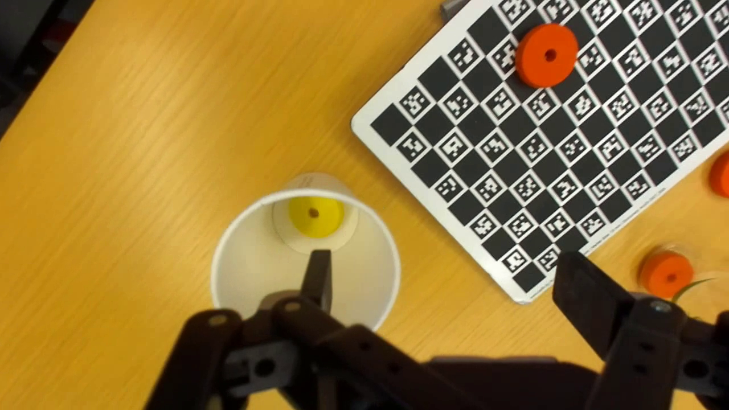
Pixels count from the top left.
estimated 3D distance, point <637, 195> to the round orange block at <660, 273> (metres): 0.068
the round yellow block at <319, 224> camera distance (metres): 0.291
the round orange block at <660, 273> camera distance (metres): 0.321
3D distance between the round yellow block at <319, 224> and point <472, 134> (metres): 0.120
